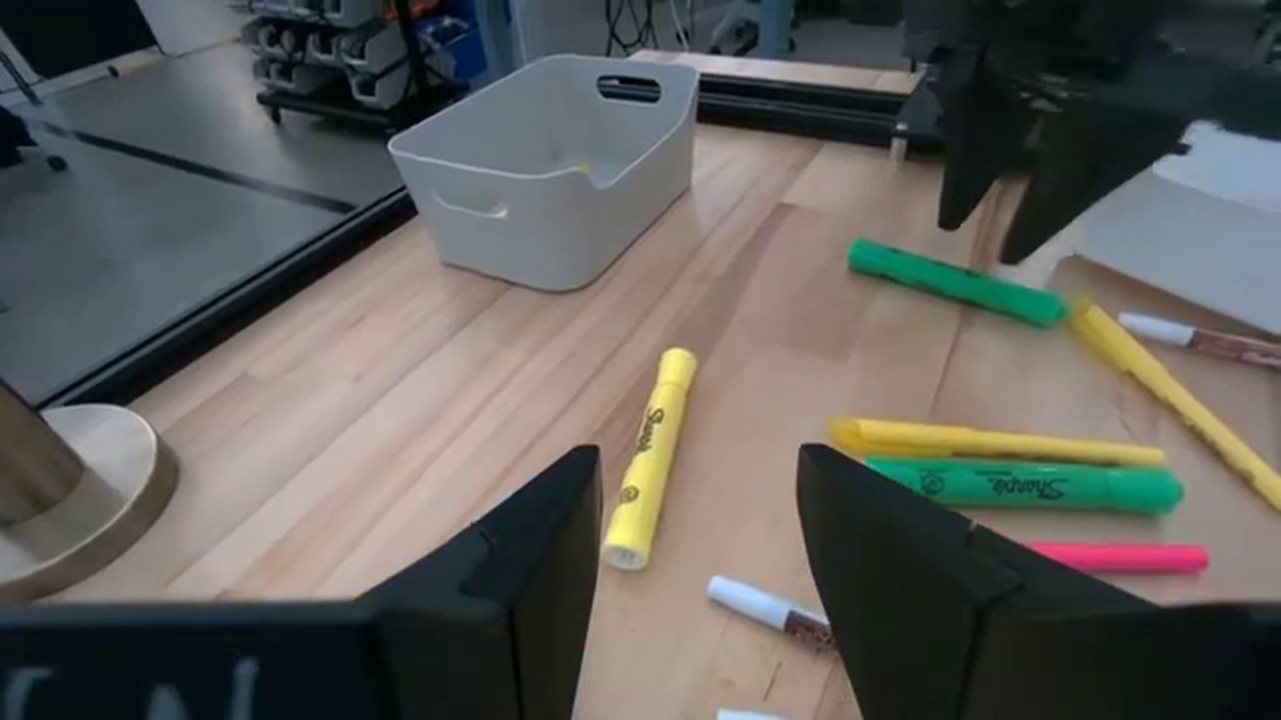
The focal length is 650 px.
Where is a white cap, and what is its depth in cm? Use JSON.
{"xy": [1163, 331], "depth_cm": 33.2}
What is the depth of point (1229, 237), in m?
0.320
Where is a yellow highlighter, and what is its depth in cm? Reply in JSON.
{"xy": [861, 437], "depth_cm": 28.9}
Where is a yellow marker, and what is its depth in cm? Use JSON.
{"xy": [633, 523], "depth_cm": 25.5}
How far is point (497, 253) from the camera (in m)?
0.403
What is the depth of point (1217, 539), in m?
0.249
